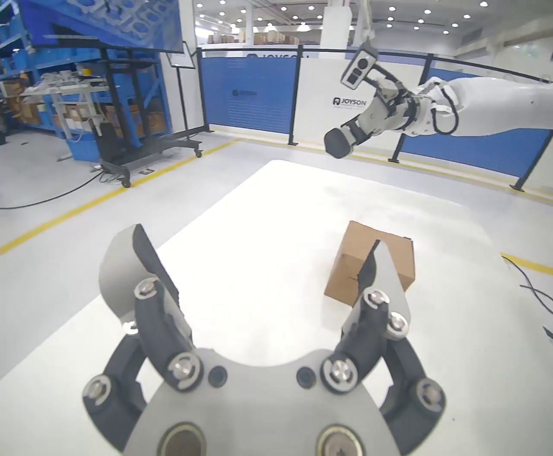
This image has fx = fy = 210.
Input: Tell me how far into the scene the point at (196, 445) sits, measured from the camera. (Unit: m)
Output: Looks like 0.047 meters.
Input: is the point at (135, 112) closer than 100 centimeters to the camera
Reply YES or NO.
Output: NO
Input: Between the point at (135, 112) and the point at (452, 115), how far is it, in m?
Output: That's roughly 2.894 meters.
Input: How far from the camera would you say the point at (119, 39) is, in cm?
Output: Approximately 151.5 centimeters.
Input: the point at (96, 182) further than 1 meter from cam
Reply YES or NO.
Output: YES
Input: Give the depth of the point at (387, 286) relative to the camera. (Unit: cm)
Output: The camera is 8.8 centimeters from the point at (387, 286).
